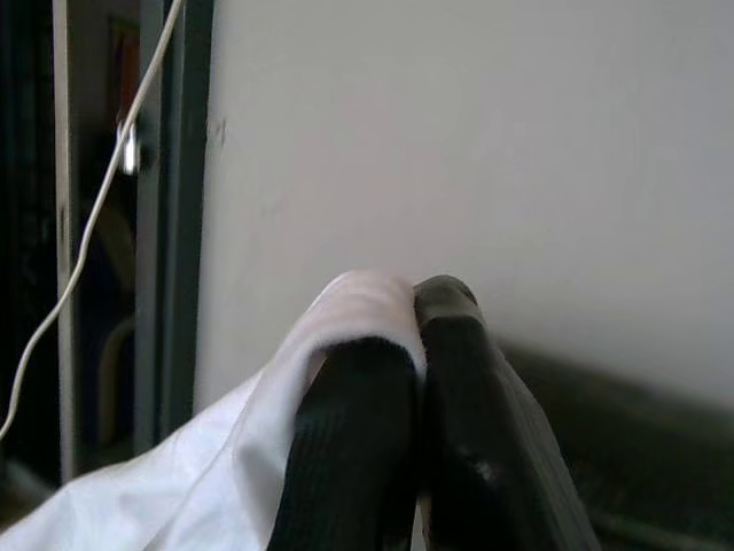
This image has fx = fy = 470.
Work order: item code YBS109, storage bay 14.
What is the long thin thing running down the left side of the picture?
It is a thin white cord or cable.
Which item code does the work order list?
Item code YBS109
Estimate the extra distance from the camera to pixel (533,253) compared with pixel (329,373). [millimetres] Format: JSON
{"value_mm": 421}
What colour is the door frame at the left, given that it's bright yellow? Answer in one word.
Grey
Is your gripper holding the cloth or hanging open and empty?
Your gripper appears closed, with cloth around its fingertips.
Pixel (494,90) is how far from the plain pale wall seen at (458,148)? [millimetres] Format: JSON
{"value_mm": 69}
